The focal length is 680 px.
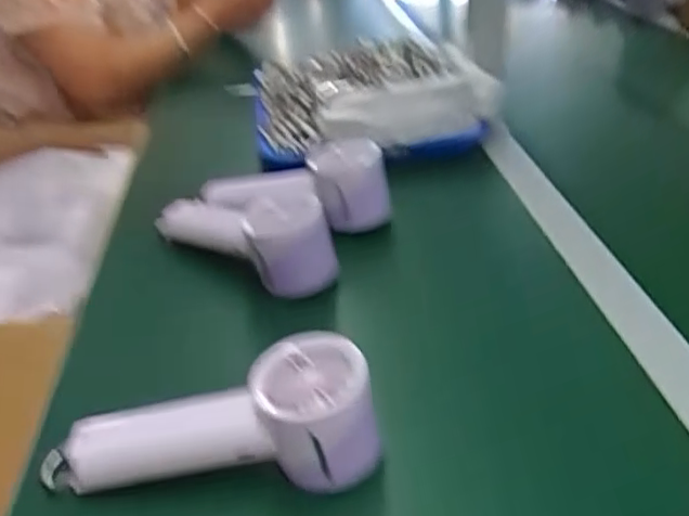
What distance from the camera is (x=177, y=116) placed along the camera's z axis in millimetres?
1171

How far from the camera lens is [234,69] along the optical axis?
1044 millimetres

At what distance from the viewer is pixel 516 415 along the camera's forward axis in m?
0.666

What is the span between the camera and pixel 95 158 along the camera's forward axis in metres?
0.910

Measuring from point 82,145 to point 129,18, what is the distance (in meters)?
0.235

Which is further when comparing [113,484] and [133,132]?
[133,132]

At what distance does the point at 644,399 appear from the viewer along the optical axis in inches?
27.06

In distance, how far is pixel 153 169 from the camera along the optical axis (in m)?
1.314

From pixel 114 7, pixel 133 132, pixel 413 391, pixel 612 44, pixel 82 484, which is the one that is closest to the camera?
pixel 82 484

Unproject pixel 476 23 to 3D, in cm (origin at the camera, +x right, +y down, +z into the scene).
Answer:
(19.0, -33.8, 97.8)

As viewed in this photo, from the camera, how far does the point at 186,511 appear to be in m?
0.391

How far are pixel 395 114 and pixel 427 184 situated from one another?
0.260 ft

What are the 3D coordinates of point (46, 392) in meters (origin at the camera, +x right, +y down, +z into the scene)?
(-0.228, 0.103, 0.520)

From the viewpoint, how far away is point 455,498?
0.676 meters

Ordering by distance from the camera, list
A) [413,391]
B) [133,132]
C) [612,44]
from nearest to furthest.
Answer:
[413,391], [133,132], [612,44]

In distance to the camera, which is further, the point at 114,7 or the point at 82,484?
the point at 114,7

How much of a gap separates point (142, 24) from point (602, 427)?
87.5 centimetres

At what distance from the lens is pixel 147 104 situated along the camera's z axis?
1.151 m

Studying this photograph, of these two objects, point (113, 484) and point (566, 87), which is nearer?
point (113, 484)

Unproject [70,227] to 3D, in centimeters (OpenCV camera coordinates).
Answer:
(-32.6, -3.7, 80.9)

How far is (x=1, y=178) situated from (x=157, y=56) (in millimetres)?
306

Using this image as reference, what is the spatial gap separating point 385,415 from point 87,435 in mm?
323

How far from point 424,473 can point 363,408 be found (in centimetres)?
34.8
